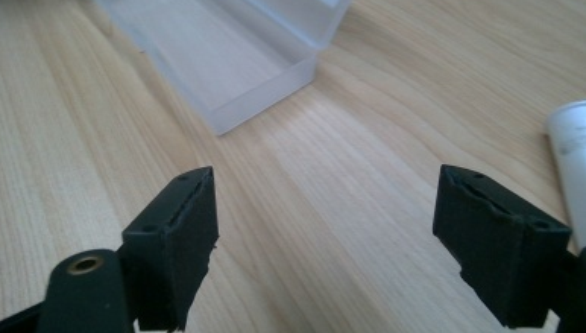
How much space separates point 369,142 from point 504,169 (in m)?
0.068

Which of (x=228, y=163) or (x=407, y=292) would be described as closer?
(x=407, y=292)

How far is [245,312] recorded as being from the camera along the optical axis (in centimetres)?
12.9

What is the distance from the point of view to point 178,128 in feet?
0.589

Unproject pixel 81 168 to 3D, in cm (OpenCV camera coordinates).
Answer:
(-10.7, 0.1, 16.7)

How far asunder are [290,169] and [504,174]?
0.348ft

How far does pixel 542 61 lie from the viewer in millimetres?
205

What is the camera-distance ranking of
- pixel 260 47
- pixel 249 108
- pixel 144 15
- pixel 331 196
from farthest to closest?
pixel 144 15 → pixel 260 47 → pixel 249 108 → pixel 331 196

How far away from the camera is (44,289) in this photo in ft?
0.444

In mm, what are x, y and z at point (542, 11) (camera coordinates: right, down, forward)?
(182, -113, 234)

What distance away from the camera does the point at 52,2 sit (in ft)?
0.813

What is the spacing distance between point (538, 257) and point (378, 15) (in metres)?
0.211

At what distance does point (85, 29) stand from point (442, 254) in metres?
0.262

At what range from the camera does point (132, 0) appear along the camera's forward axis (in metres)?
0.247

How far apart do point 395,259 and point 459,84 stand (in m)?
0.118

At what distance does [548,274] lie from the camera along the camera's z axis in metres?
0.065

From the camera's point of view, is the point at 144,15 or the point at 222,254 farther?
the point at 144,15

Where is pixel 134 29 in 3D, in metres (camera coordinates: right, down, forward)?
(-0.110, -0.095, 0.228)

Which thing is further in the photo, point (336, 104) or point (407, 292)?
point (336, 104)

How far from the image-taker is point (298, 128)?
178mm

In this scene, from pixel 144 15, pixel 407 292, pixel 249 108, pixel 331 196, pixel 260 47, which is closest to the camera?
pixel 407 292

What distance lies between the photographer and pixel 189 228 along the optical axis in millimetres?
75

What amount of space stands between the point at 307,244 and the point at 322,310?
0.090ft
